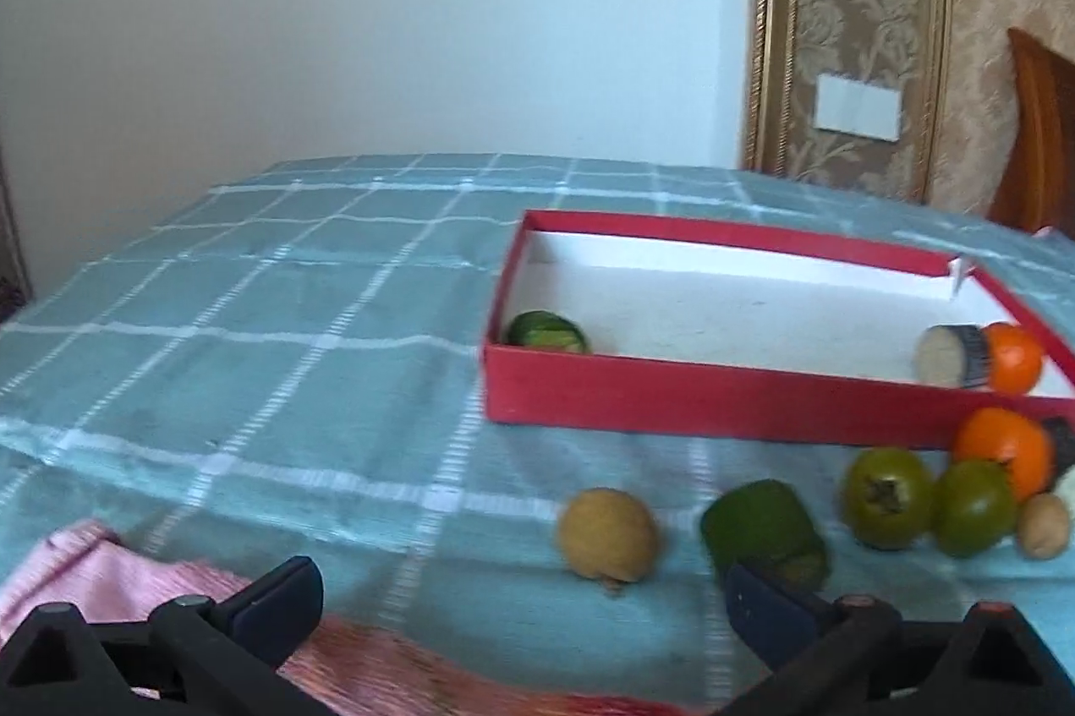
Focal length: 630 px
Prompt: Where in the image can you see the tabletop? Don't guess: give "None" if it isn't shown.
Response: (203,347)

